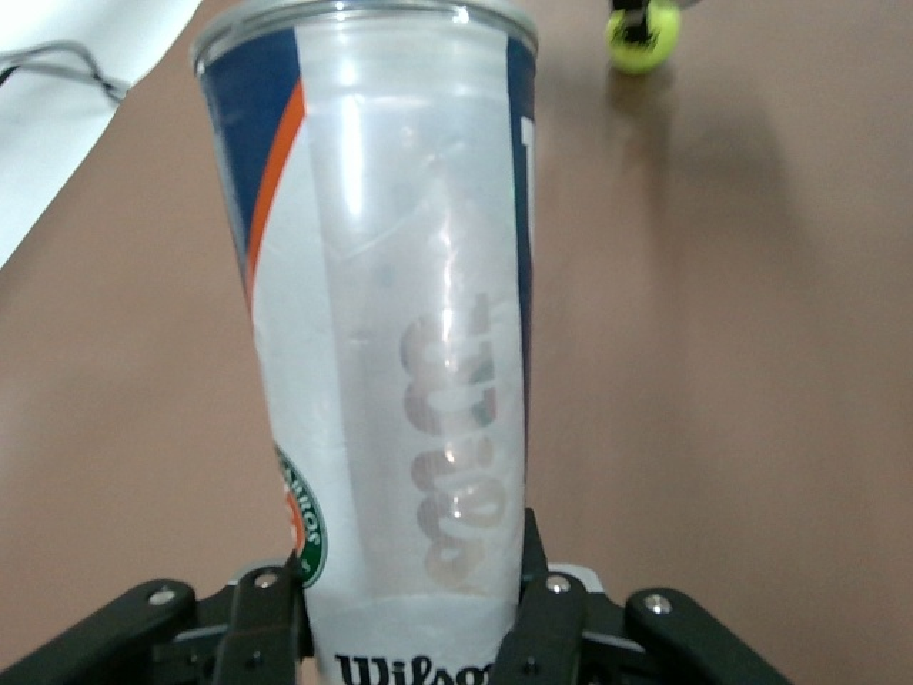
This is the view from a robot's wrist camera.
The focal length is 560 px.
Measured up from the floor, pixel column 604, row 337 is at 0cm.
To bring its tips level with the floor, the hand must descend 17cm.
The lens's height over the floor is 34cm.
